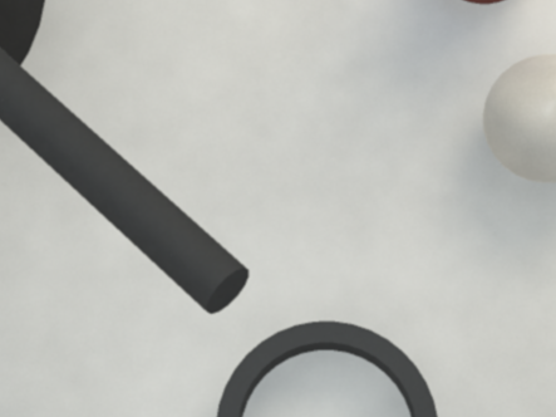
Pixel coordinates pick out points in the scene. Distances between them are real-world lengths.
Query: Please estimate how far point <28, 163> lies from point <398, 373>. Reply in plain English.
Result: About 7.8 inches.
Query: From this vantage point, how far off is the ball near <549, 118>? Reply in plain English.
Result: Depth: 22.2 inches.
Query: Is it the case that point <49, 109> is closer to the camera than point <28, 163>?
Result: yes
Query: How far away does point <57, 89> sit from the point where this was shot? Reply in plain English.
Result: Close to 24.9 inches.
